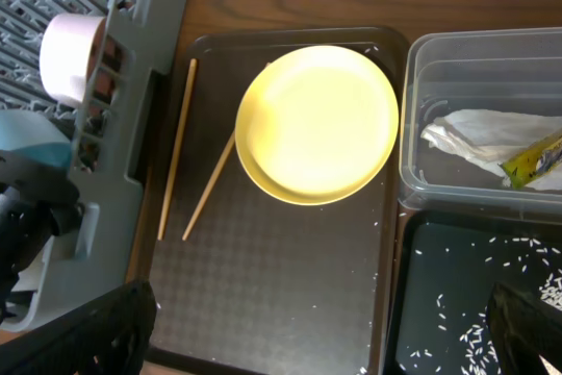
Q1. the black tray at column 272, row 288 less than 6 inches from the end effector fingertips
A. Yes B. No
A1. B

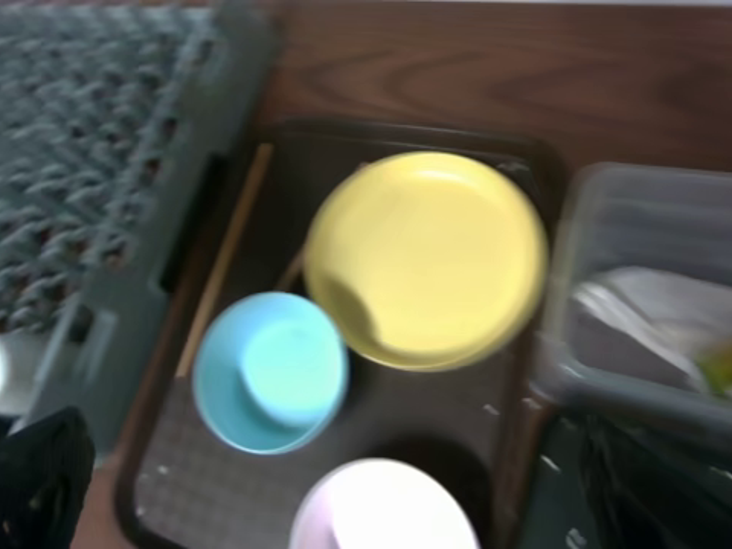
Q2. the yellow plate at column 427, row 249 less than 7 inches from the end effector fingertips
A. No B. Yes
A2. A

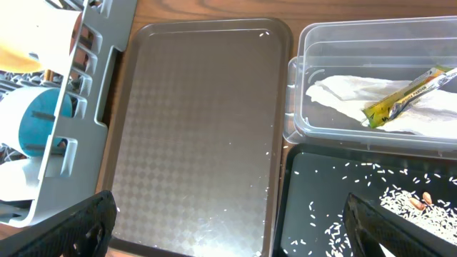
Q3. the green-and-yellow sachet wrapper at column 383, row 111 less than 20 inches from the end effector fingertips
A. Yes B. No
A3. A

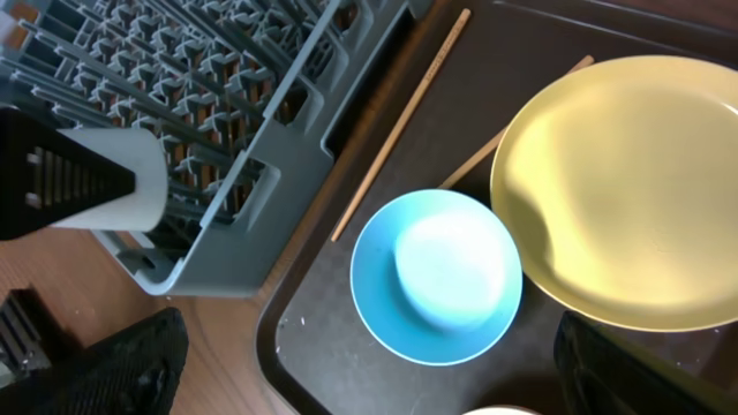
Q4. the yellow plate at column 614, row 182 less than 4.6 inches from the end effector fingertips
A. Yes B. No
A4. B

